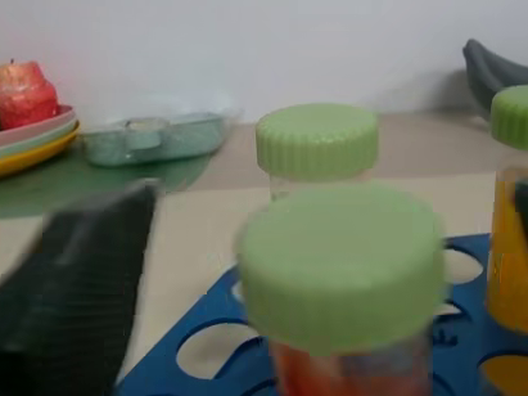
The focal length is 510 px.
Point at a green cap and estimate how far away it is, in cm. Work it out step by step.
Pixel: (342, 260)
Edge pixels: (242, 282), (442, 255)
Apparent size = sqrt((442 - 242)^2 + (282 - 255)^2) = 202 px
Physical size: about 3.2 cm
Depth = focal length * physical size / apparent size = 510 * 3.2 / 202 = 8.1 cm
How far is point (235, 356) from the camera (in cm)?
16.7
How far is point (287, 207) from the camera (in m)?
0.097
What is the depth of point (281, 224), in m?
0.090
